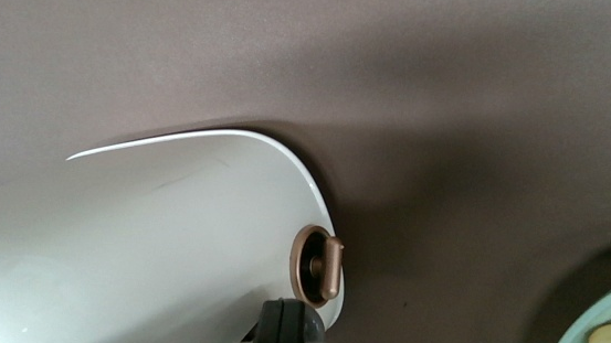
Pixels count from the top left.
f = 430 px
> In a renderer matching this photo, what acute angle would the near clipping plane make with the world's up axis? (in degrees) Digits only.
55
